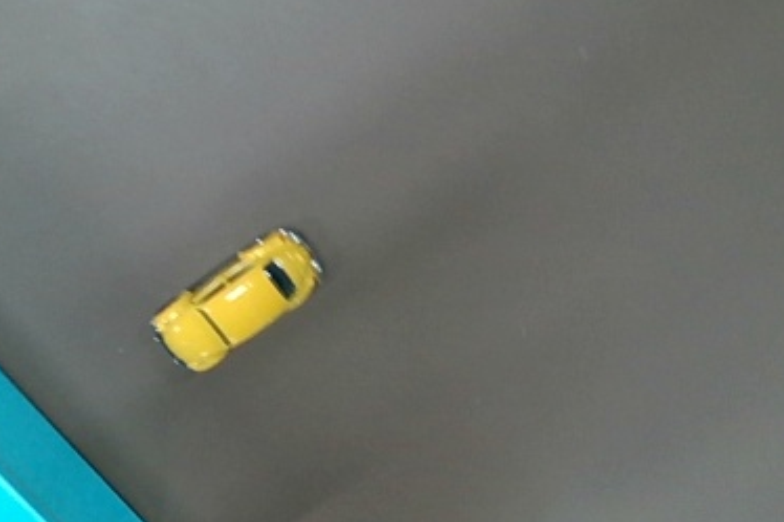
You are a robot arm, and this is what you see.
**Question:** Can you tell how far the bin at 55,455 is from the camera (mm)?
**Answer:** 510 millimeters.

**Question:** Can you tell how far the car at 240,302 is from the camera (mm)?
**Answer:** 485 millimeters.

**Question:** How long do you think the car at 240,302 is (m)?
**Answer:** 0.107 meters.

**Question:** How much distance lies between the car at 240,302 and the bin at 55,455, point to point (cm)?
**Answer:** 15.6 centimeters.

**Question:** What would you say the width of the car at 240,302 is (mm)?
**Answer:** 44 millimeters.

